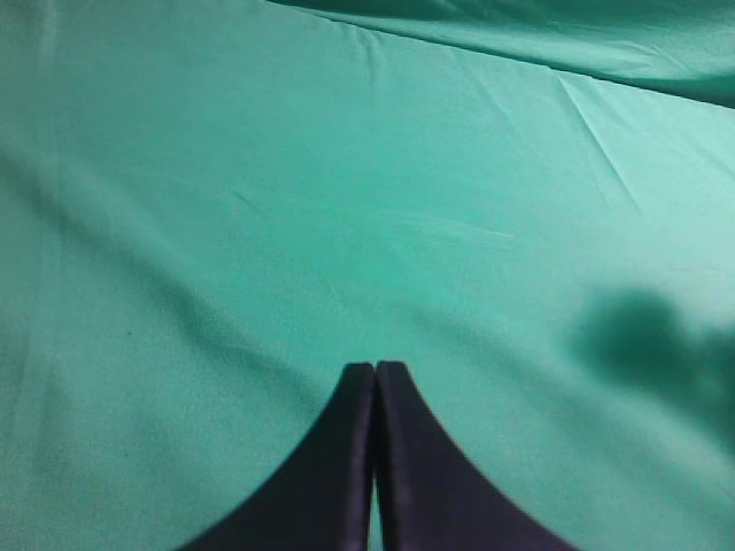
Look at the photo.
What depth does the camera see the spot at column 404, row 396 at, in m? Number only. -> 0.100
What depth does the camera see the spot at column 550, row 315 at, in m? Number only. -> 0.335
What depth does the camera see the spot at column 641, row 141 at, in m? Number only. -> 0.501
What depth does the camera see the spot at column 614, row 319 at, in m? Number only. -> 0.341
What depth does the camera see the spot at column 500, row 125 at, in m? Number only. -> 0.471
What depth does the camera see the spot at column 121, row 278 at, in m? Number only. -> 0.298
